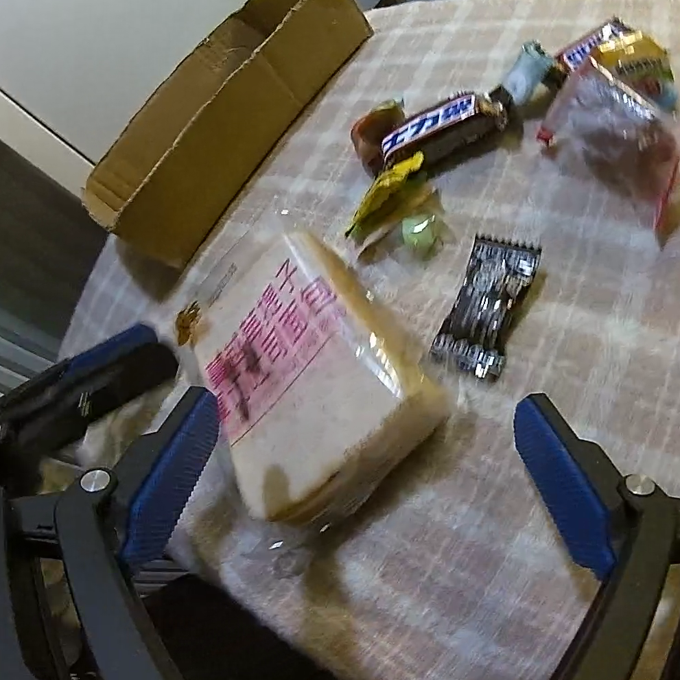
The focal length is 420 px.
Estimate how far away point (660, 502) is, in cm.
6.0
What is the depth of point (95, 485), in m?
0.063
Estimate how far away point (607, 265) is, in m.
0.140
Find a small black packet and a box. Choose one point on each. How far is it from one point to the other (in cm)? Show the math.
Small black packet: pixel (502, 267), depth ≈ 15.3 cm
Box: pixel (189, 150), depth ≈ 24.3 cm
Difference in the image plane ≈ 17.9 cm
Depth difference = 24.3 − 15.3 = 9.0 cm
Total distance = √(difference in the image plane² + depth difference²) = √(17.9² + 9.0²) = 20.0 cm
